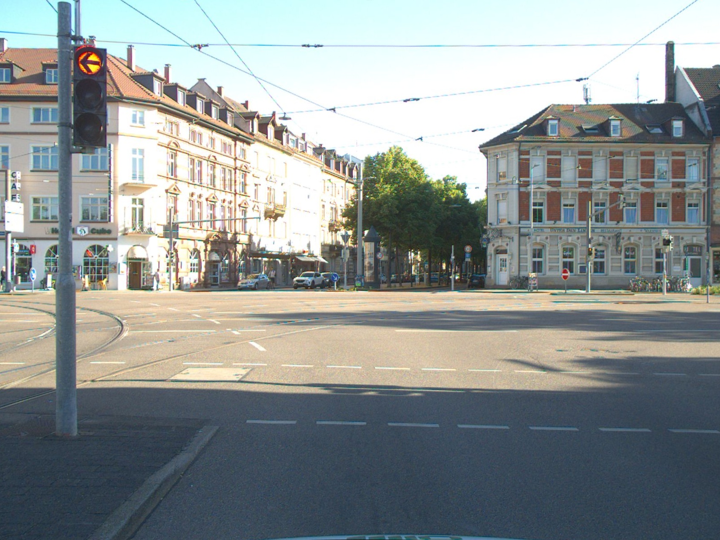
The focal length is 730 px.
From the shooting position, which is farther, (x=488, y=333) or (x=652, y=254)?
(x=652, y=254)

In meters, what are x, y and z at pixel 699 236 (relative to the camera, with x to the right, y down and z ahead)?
(27.15, -2.54, 57.90)

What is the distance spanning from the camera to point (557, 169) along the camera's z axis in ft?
190

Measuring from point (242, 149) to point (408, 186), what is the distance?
18.3 metres

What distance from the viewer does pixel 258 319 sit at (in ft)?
64.3

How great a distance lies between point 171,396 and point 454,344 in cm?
705

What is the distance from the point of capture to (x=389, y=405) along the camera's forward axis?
794 centimetres

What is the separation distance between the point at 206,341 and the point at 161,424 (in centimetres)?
708

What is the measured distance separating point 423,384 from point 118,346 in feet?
20.9

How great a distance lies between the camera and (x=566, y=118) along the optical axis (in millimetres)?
60788

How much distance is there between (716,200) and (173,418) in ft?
196

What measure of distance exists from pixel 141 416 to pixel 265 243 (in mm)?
73474

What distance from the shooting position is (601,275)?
189ft

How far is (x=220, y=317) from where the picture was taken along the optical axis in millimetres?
20309

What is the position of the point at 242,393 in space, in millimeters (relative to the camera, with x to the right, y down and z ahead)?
(-1343, 1350, 8317)

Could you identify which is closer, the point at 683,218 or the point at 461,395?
the point at 461,395

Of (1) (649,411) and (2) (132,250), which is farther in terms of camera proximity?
(2) (132,250)

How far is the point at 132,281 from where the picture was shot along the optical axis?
59.9m

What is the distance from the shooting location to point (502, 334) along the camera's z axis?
1614 centimetres

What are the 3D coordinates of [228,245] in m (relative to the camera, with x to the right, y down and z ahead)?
(-12.92, -2.36, 71.70)

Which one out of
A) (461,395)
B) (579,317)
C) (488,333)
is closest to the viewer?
(461,395)

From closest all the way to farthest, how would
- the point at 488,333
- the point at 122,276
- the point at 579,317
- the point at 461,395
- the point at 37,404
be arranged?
the point at 37,404 → the point at 461,395 → the point at 488,333 → the point at 579,317 → the point at 122,276

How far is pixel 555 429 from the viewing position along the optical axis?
6.96 meters
